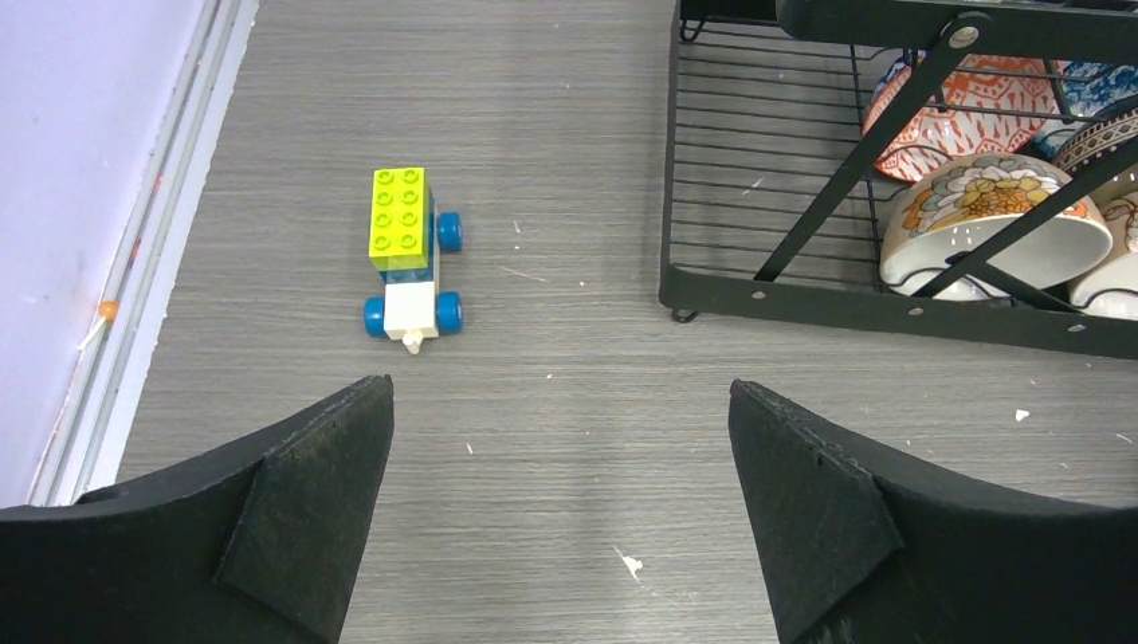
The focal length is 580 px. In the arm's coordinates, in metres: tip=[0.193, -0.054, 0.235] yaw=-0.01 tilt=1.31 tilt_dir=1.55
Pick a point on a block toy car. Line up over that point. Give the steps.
Block toy car: at (416, 314)
Spot straight below the gripper: (552, 511)
Error right in the picture: about -0.088 m
Error up in the picture: about 0.116 m
Picture right, in the arm's axes = (cos(yaw), sin(yaw)) = (cos(-0.01), sin(-0.01)) = (1.000, -0.010)
Picture up, in the arm's axes = (-sin(yaw), cos(yaw)) = (0.010, 1.000)
Move = error right * picture right + error up * picture up = -0.088 * (1.000, -0.010) + 0.116 * (0.010, 1.000) = (-0.087, 0.117) m
New position = tip + move = (0.193, -0.054) + (-0.087, 0.117) = (0.106, 0.063) m
Distance to move = sqrt((-0.087)^2 + 0.117^2) = 0.146 m
Lined up before the move (within 0.02 m)? 0.146 >= 0.02, so no
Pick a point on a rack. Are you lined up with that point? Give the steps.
Rack: at (780, 200)
Spot straight below the gripper: (552, 511)
Error right in the picture: about 0.172 m
Error up in the picture: about 0.228 m
Picture right, in the arm's axes = (cos(yaw), sin(yaw)) = (cos(-0.01), sin(-0.01)) = (1.000, -0.010)
Picture up, in the arm's axes = (-sin(yaw), cos(yaw)) = (0.010, 1.000)
Move = error right * picture right + error up * picture up = 0.172 * (1.000, -0.010) + 0.228 * (0.010, 1.000) = (0.174, 0.226) m
New position = tip + move = (0.193, -0.054) + (0.174, 0.226) = (0.367, 0.172) m
Distance to move = sqrt(0.174^2 + 0.226^2) = 0.285 m
Lined up (within 0.02 m)? 0.285 >= 0.02, so no
